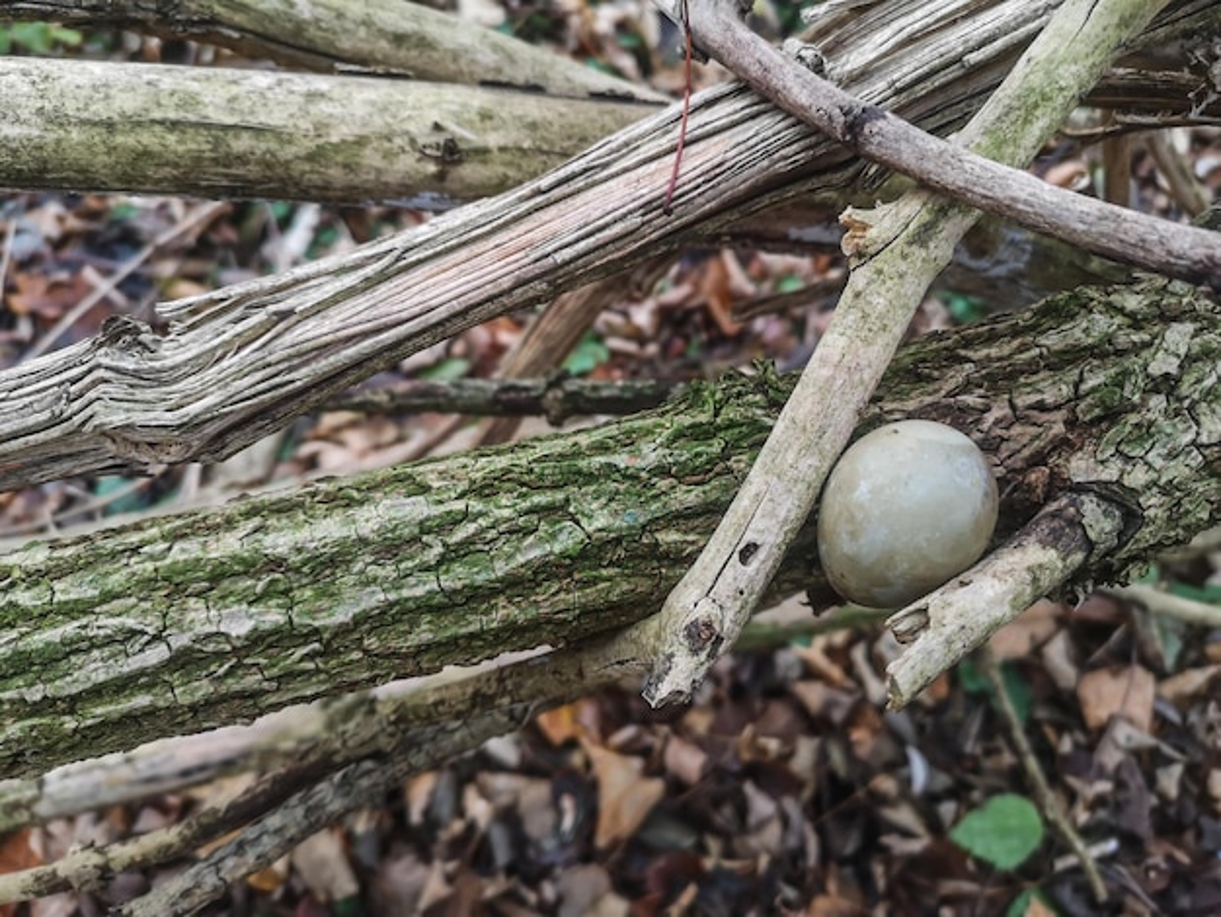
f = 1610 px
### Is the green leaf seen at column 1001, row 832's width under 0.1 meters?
yep

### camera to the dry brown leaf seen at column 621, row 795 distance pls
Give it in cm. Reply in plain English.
Along the camera's viewing axis, the dry brown leaf seen at column 621, row 795 is 74.8 centimeters out.

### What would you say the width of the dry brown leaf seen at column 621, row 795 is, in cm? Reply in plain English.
The width of the dry brown leaf seen at column 621, row 795 is 4.1 centimeters.

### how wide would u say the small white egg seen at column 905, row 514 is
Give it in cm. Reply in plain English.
The small white egg seen at column 905, row 514 is approximately 5.2 centimeters in width.

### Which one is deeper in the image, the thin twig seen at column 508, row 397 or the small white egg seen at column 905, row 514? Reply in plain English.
Ranking the small white egg seen at column 905, row 514 and the thin twig seen at column 508, row 397 by depth, the farther comes out as the thin twig.

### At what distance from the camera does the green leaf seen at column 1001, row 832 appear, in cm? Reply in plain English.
The camera sees the green leaf seen at column 1001, row 832 at a depth of 69.8 centimeters.

